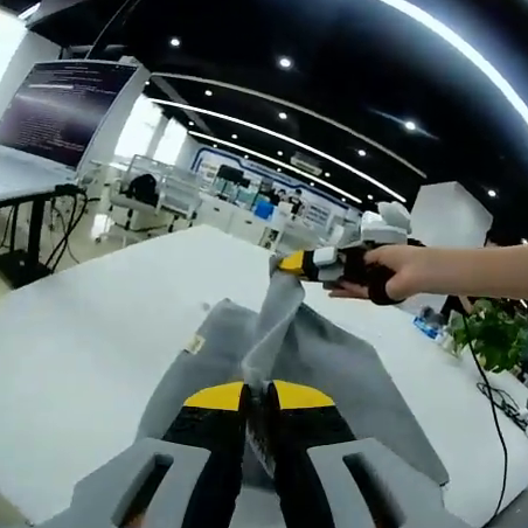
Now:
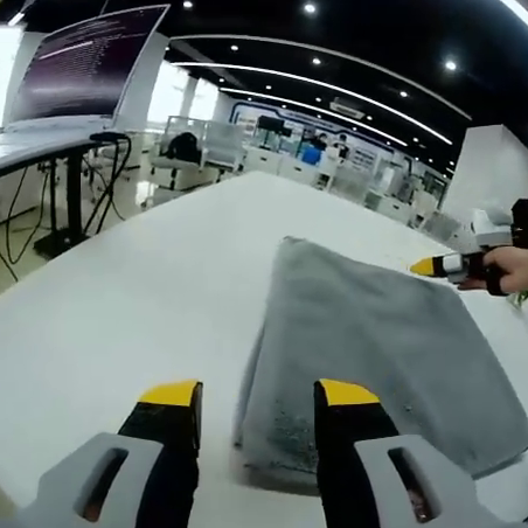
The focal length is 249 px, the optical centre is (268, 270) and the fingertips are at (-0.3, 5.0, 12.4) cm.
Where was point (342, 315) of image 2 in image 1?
[251, 370]
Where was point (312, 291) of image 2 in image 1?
[228, 349]
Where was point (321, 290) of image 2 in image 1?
[239, 348]
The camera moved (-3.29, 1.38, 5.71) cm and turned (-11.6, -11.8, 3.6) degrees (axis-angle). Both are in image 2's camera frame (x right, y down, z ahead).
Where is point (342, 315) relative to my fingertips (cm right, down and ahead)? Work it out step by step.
In image 1: (251, 370)
Lens distortion: too large to triangulate
Estimated depth ≈ 25.9 cm
Right of the camera ≈ 8.1 cm
Down from the camera ≈ 5.0 cm
Offset = (right, down, depth) - fingertips = (8.1, 5.0, 25.9) - (-0.3, 5.0, 12.4) = (8.4, 0.0, 13.5) cm
Between the fingers? no
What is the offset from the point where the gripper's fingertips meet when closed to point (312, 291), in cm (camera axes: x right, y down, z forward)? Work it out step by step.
In image 1: (228, 349)
Lens distortion: too large to triangulate
Estimated depth ≈ 28.4 cm
Right of the camera = (x - centre x) * depth / focal length = (312 - 268) * 28.4 / 249 = 5.0 cm
Down from the camera = (y - centre y) * depth / focal length = (291 - 270) * 28.4 / 249 = 2.4 cm
Offset = (right, down, depth) - fingertips = (5.0, 2.4, 28.4) - (-0.3, 5.0, 12.4) = (5.3, -2.6, 16.0) cm
Between the fingers? no
